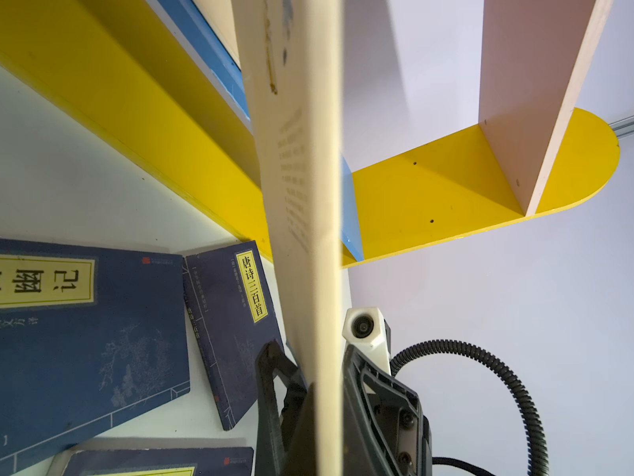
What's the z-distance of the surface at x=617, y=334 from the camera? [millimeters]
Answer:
568 mm
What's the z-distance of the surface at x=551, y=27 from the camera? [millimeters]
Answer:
223 mm
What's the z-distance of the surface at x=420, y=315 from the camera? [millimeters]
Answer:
765 mm
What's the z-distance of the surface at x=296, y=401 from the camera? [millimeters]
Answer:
179 mm
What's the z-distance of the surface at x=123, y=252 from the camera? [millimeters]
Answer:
241 mm
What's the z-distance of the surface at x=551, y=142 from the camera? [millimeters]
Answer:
269 mm
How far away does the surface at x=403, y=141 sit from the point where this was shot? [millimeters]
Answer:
750 mm
